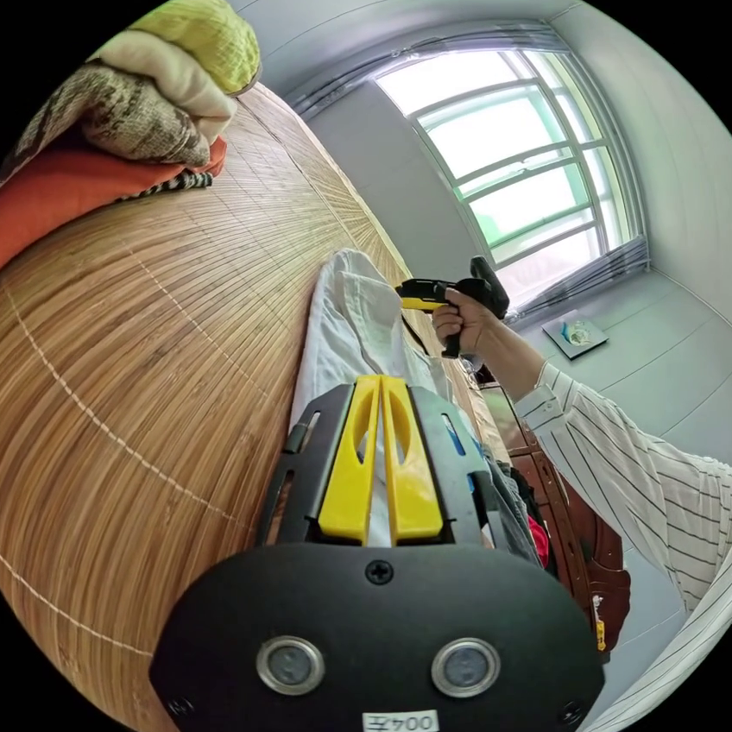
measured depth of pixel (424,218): 252cm
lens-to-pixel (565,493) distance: 128cm
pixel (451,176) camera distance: 221cm
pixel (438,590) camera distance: 4cm
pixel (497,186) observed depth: 219cm
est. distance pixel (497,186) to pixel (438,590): 345cm
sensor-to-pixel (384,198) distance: 241cm
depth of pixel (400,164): 215cm
